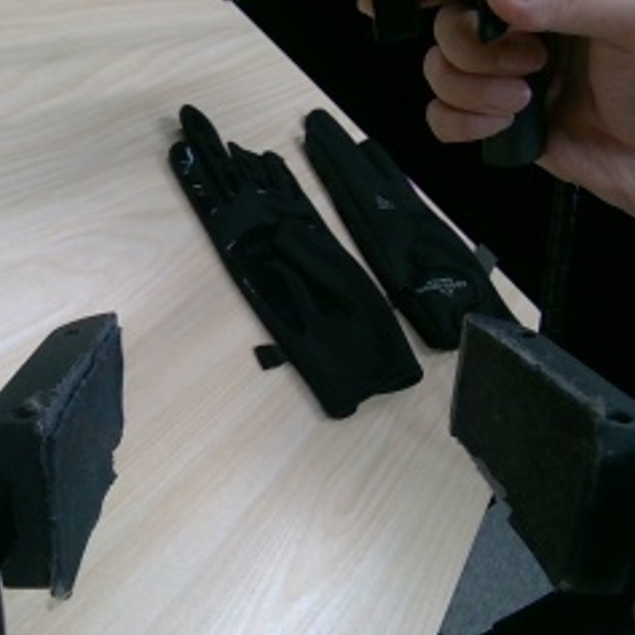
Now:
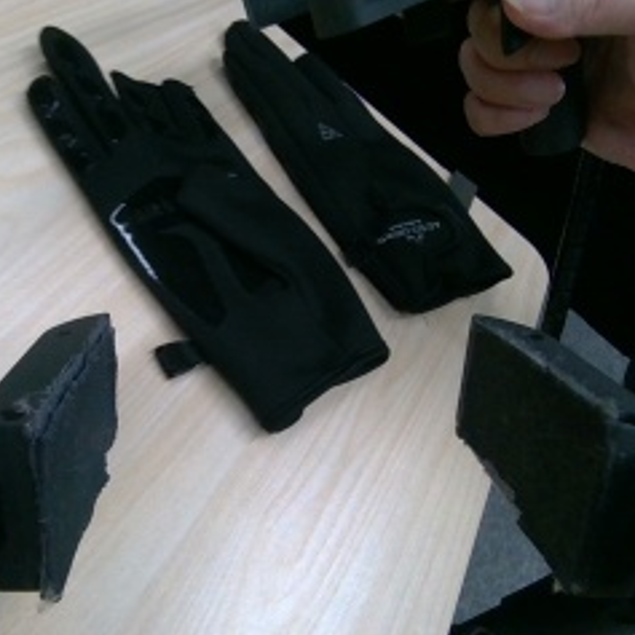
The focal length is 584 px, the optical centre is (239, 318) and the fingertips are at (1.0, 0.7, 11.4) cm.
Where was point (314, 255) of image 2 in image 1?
[369, 295]
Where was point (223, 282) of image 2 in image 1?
[304, 306]
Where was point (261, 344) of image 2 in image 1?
[330, 353]
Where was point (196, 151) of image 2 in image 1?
[287, 207]
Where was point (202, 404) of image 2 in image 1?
[287, 391]
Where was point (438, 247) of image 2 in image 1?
[464, 301]
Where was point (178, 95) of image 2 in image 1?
[274, 164]
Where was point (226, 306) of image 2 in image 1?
[305, 323]
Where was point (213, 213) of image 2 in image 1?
[297, 254]
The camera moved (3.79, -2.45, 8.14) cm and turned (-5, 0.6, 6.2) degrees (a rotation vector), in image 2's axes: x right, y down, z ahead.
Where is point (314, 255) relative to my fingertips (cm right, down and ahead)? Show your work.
Same point in image 1: (369, 295)
Lens distortion: small
With the camera's turn undone = (369, 295) rotated by (5, -0.6, -6.2) degrees = (358, 230)
Parallax in x = 358 - 314 = 44 px
Pixels from centre = 358 - 239 = 119 px
Depth = (focal length * move right - pixels from centre * move ahead) / parallax = (584 * 3.79 - 119 * 8.14) / 44 = (2213.36 - 968.66) / 44 = 1244.7 / 44 = 28.3 cm
Right of the camera = (x - centre x) * depth / focal length = (314 - 239) * 28.3 / 584 = 3.6 cm
Down from the camera = (y - centre y) * depth / focal length = (255 - 318) * 28.3 / 584 = -3.1 cm
Offset = (right, down, depth) - fingertips = (3.6, -3.1, 28.3) - (1.0, 0.7, 11.4) = (2.6, -3.8, 16.9) cm
Would the fingertips close on that exact spot? no
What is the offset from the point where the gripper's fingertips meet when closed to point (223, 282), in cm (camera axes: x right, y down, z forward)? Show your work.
Same point in image 1: (304, 306)
Lens distortion: small
With the camera's turn undone = (304, 306) rotated by (5, -0.6, -6.2) degrees = (294, 248)
Parallax in x = 294 - 223 = 71 px
Pixels from centre = 294 - 239 = 55 px
Depth = (focal length * move right - pixels from centre * move ahead) / parallax = (584 * 3.79 - 55 * 8.14) / 71 = (2213.36 - 447.7) / 71 = 1765.66 / 71 = 24.9 cm
Right of the camera = (x - centre x) * depth / focal length = (223 - 239) * 24.9 / 584 = -0.7 cm
Down from the camera = (y - centre y) * depth / focal length = (282 - 318) * 24.9 / 584 = -1.5 cm
Offset = (right, down, depth) - fingertips = (-0.7, -1.5, 24.9) - (1.0, 0.7, 11.4) = (-1.7, -2.2, 13.5) cm
Would the fingertips close on that exact spot? no
